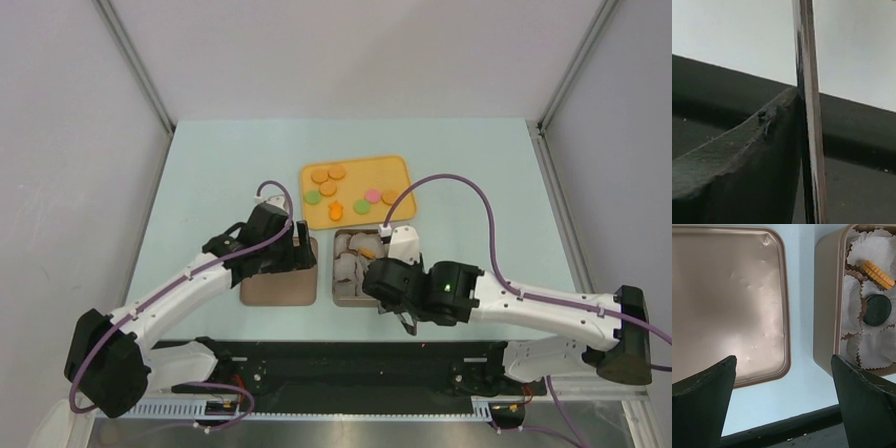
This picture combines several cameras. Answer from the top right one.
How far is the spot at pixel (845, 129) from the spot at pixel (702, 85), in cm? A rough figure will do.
Somewhere around 10 centimeters.
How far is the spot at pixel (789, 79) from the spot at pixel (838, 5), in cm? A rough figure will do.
Somewhere around 6 centimeters.
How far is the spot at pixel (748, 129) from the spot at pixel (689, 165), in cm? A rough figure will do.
Somewhere around 2 centimeters.
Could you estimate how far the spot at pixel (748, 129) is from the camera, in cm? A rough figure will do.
The depth is 12 centimeters.
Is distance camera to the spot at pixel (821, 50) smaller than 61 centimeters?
yes
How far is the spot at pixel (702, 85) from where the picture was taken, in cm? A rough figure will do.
Its depth is about 33 centimeters.
